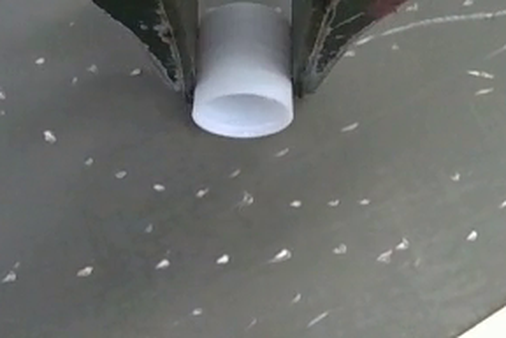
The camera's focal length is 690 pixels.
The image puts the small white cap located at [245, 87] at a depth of 130 millimeters.
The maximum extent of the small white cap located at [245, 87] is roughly 27 millimeters.
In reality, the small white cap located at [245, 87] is 17 millimeters wide.
